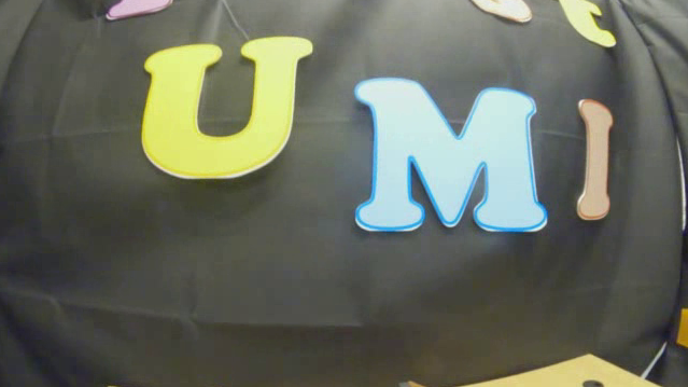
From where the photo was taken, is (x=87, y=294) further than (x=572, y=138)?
No

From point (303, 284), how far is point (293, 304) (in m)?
0.046

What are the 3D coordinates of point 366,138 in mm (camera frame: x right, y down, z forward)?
(41, -112, 608)

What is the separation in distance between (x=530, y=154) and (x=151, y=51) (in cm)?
82.7

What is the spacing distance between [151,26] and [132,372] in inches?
34.20

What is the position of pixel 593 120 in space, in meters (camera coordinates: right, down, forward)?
(0.595, -0.220, 0.649)

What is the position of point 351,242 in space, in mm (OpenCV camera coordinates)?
(13, 94, 587)

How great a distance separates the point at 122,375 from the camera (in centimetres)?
51.7

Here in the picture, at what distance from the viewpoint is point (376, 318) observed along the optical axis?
57.8cm

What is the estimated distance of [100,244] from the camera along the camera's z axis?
547 millimetres

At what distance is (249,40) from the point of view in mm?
623

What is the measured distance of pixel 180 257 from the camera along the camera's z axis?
55.8cm

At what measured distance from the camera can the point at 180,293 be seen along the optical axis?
551mm

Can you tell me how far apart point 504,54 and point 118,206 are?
2.874 feet

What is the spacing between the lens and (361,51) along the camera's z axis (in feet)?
2.065

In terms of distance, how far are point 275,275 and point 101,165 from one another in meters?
0.433

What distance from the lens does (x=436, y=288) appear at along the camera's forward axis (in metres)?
0.593

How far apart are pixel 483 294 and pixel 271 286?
40.3cm

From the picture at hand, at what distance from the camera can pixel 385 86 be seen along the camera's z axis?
61.3 cm
